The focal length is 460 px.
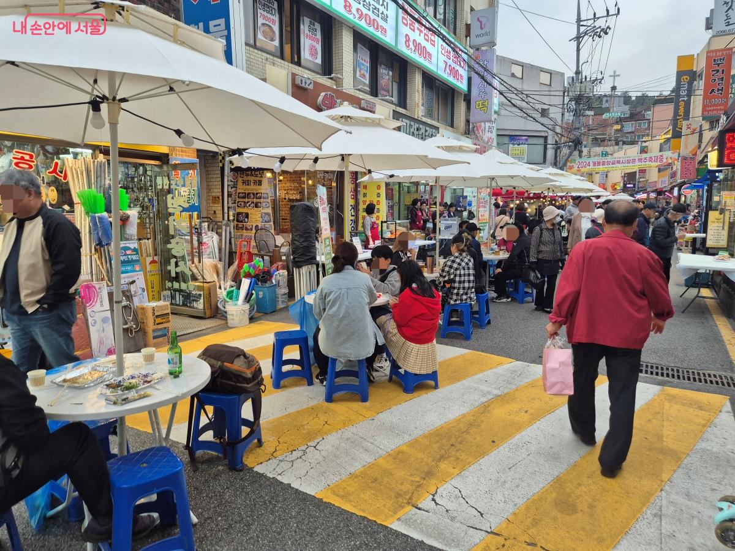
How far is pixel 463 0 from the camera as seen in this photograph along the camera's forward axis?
77.1 feet

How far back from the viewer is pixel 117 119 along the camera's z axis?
2.87m

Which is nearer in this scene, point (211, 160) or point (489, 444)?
point (489, 444)

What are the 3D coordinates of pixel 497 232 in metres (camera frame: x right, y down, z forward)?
(3.89, -1.30, 13.73)

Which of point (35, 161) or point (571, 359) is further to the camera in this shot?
point (35, 161)

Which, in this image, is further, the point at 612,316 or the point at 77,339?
the point at 77,339

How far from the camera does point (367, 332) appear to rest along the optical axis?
4594 millimetres

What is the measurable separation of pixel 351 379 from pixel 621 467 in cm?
291

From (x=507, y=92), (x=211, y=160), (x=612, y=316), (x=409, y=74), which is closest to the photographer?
(x=612, y=316)

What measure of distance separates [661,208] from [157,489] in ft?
96.7

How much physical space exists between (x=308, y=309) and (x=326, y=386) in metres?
1.09

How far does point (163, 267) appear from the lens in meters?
8.45

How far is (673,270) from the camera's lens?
14859 millimetres

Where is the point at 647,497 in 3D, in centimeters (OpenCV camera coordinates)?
(201, 159, 327)

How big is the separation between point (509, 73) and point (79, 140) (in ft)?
152

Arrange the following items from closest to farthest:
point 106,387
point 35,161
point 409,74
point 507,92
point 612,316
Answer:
point 106,387 → point 612,316 → point 35,161 → point 409,74 → point 507,92

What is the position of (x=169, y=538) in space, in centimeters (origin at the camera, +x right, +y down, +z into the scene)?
(-115, 153, 265)

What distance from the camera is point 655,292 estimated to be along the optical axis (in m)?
3.39

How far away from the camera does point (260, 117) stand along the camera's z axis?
3766mm

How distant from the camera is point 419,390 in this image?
5.17 metres

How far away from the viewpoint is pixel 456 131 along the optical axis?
24438 mm

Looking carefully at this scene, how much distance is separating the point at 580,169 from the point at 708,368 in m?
30.8

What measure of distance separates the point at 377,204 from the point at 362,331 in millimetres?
12541
